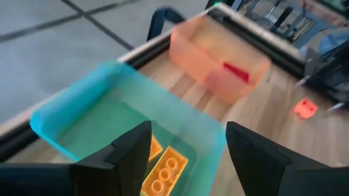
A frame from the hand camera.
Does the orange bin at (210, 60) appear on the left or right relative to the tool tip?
Right
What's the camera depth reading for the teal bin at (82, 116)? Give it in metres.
0.244 m
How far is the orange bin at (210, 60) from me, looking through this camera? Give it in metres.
0.309 m
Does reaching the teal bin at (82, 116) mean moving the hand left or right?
Left
